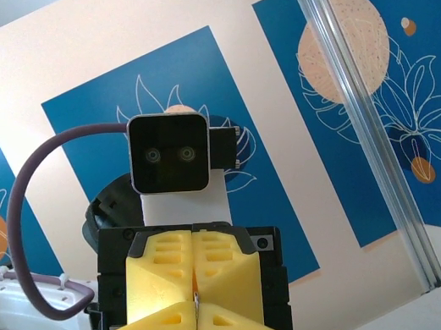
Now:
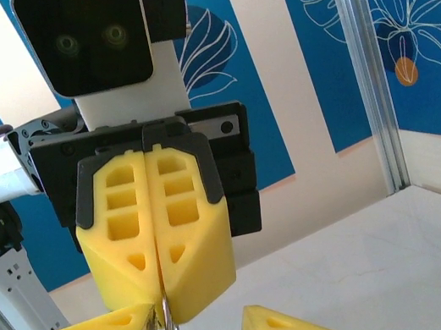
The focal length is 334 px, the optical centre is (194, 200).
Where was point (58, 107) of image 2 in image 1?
[88, 205]
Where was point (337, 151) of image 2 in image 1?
[362, 245]
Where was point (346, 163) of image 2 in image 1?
[373, 258]
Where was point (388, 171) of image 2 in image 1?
[419, 266]
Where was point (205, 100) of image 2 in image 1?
hidden
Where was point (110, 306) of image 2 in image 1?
moved
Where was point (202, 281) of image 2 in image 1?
moved
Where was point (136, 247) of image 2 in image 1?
moved
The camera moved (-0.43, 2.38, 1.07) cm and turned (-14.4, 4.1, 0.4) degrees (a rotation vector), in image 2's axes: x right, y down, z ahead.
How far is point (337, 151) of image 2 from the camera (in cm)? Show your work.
In image 1: (362, 245)
Lens distortion: small
Without the rotation = (362, 245) rotated by (14.4, -4.1, -0.4) degrees = (333, 159)
Shift in y = 159 - 151 = 8 px, too small to triangulate
Depth ≈ 79.9 cm
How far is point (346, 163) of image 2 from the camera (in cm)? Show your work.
In image 1: (373, 258)
Lens distortion: small
Without the rotation = (373, 258) rotated by (14.4, -4.1, -0.4) degrees = (342, 172)
Shift in y = 172 - 163 = 9 px, too small to triangulate
Depth ≈ 81.2 cm
